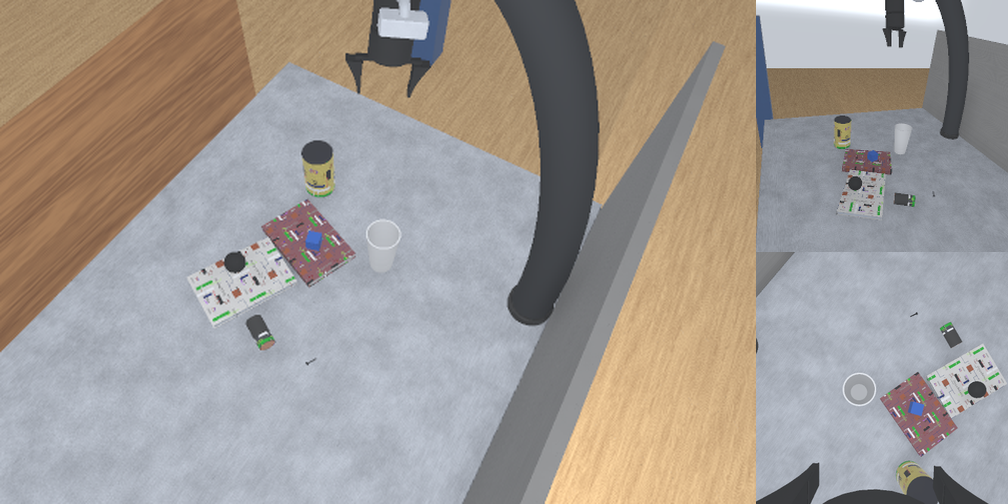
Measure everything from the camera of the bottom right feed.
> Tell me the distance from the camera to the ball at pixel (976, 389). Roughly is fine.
approximately 52 cm
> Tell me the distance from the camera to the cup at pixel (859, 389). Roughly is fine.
approximately 54 cm
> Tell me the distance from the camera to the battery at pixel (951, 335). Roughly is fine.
approximately 55 cm
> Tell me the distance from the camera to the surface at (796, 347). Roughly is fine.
approximately 54 cm
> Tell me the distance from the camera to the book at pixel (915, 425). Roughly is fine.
approximately 53 cm
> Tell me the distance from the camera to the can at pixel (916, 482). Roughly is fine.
approximately 41 cm
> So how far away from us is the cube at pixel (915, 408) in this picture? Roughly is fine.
approximately 51 cm
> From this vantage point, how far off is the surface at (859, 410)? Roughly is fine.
approximately 54 cm
